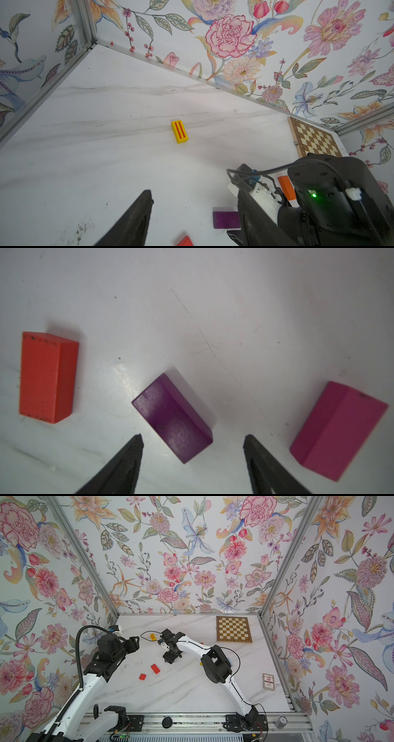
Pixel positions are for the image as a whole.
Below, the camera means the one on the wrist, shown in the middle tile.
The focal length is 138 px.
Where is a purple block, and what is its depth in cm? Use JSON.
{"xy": [171, 416], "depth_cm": 9.8}
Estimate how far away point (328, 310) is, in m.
0.10
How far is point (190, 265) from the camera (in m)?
0.10
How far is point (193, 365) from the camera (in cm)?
10.6
